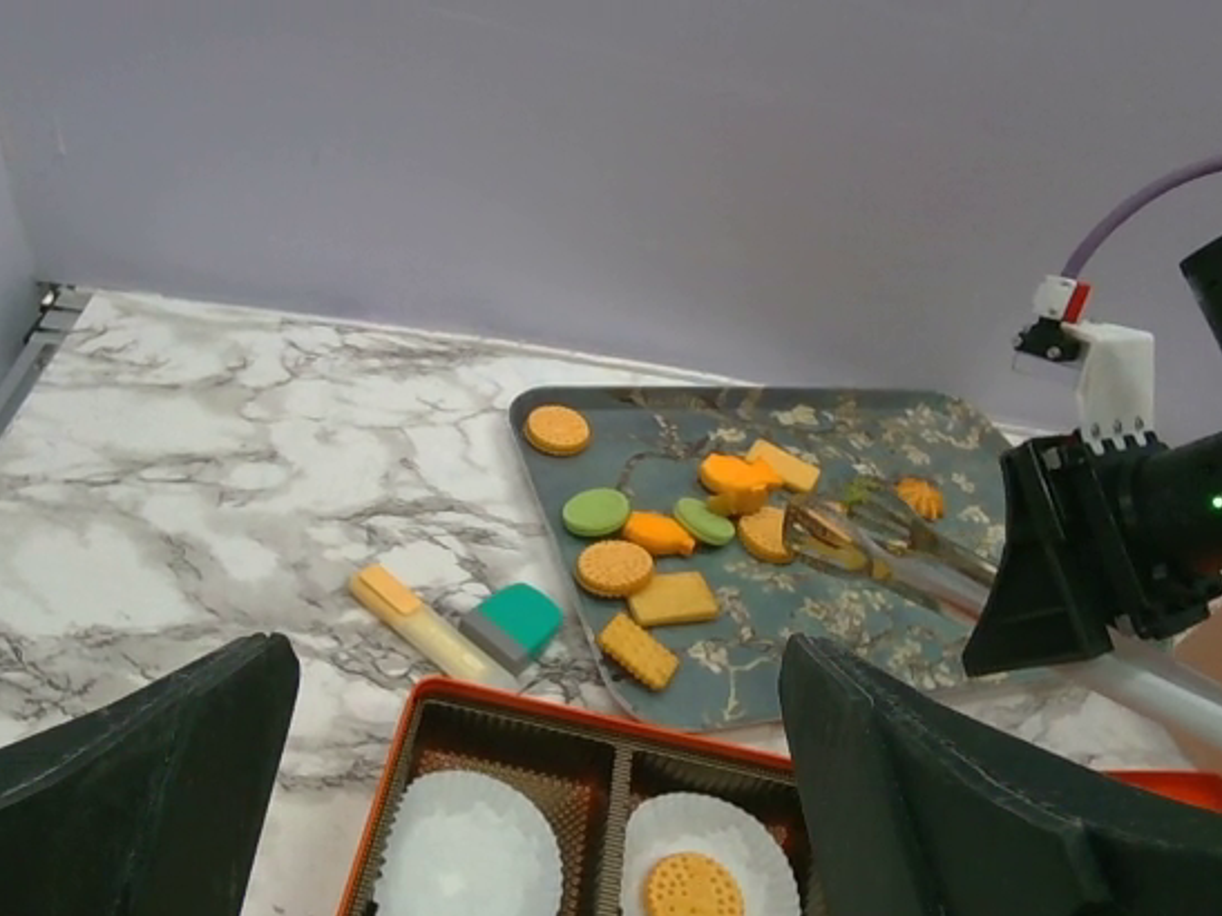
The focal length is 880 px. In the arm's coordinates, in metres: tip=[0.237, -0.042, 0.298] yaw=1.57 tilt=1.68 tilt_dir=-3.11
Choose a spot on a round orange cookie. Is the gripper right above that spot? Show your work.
Round orange cookie: at (693, 903)
Going straight down, the gripper lands: below the picture
Error right in the picture ~ 0.122 m
Error up in the picture ~ 0.086 m
Picture right, in the arm's axes = (cos(yaw), sin(yaw)) = (cos(1.57), sin(1.57)) = (0.001, 1.000)
Picture up, in the arm's axes = (-sin(yaw), cos(yaw)) = (-1.000, 0.001)
Move = error right * picture right + error up * picture up = 0.122 * (0.001, 1.000) + 0.086 * (-1.000, 0.001) = (-0.086, 0.122) m
New position = tip + move = (0.237, -0.042) + (-0.086, 0.122) = (0.151, 0.080) m
Length of the move = sqrt((-0.086)**2 + 0.122**2) = 0.149 m
Lined up (within 0.02 m)? 0.149 >= 0.02, so no
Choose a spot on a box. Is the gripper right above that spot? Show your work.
Box: at (584, 765)
Going straight down, the gripper lands: below the picture
Error right in the picture ~ 0.068 m
Error up in the picture ~ 0.148 m
Picture right, in the arm's axes = (cos(yaw), sin(yaw)) = (cos(1.57), sin(1.57)) = (0.001, 1.000)
Picture up, in the arm's axes = (-sin(yaw), cos(yaw)) = (-1.000, 0.001)
Move = error right * picture right + error up * picture up = 0.068 * (0.001, 1.000) + 0.148 * (-1.000, 0.001) = (-0.148, 0.068) m
New position = tip + move = (0.237, -0.042) + (-0.148, 0.068) = (0.089, 0.026) m
Length of the move = sqrt((-0.148)**2 + 0.068**2) = 0.163 m
Lined up (within 0.02 m)? 0.163 >= 0.02, so no
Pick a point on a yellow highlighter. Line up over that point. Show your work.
Yellow highlighter: at (376, 586)
Going straight down, the gripper lands: below the picture
Error right in the picture ~ -0.053 m
Error up in the picture ~ 0.257 m
Picture right, in the arm's axes = (cos(yaw), sin(yaw)) = (cos(1.57), sin(1.57)) = (0.001, 1.000)
Picture up, in the arm's axes = (-sin(yaw), cos(yaw)) = (-1.000, 0.001)
Move = error right * picture right + error up * picture up = -0.053 * (0.001, 1.000) + 0.257 * (-1.000, 0.001) = (-0.257, -0.053) m
New position = tip + move = (0.237, -0.042) + (-0.257, -0.053) = (-0.020, -0.095) m
Length of the move = sqrt((-0.257)**2 + (-0.053)**2) = 0.262 m
Lined up to begin with (within 0.02 m)? 0.262 >= 0.02, so no
